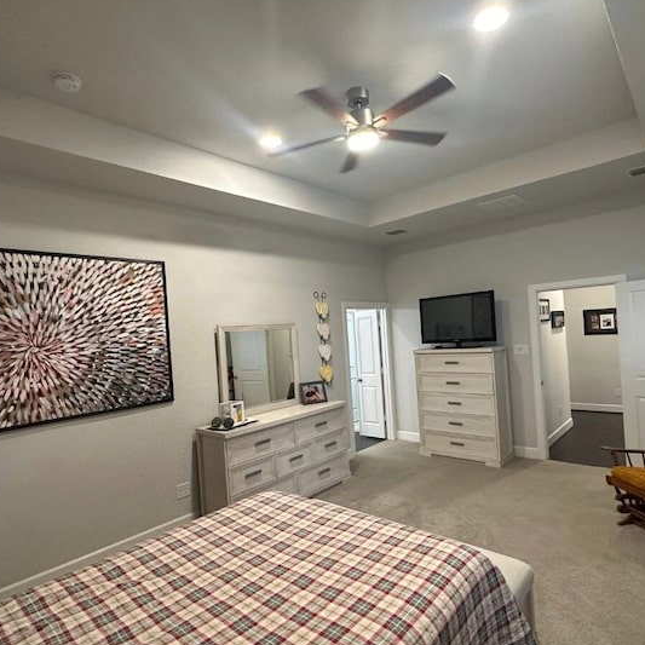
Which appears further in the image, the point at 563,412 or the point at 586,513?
the point at 563,412

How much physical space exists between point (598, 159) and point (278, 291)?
3010mm

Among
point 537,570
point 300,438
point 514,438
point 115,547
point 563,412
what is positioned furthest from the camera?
point 563,412

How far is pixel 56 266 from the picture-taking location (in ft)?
9.71

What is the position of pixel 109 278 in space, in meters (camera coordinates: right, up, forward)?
(-1.56, 0.32, 3.22)

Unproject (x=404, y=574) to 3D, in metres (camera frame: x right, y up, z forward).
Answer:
(0.29, -0.90, 1.52)

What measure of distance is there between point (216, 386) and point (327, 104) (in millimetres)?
2549

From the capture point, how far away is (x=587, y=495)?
12.0 ft

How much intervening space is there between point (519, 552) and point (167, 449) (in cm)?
270

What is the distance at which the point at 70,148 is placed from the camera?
8.65 ft

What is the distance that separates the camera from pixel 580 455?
4797 millimetres

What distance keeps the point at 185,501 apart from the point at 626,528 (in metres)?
3.35

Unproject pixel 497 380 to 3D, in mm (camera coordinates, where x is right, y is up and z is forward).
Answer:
(1903, -633, 4644)

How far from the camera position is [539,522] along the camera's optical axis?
325 centimetres

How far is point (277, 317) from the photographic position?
4.50m

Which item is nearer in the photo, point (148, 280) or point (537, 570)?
point (537, 570)

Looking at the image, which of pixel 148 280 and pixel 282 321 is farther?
pixel 282 321

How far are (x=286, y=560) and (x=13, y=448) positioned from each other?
2.06 metres

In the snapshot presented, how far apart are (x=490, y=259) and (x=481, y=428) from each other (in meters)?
1.95

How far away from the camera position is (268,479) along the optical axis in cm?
367

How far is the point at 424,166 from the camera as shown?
3.92m

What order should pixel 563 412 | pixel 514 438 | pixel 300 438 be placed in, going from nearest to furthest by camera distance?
pixel 300 438 → pixel 514 438 → pixel 563 412

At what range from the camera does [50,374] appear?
2.88m
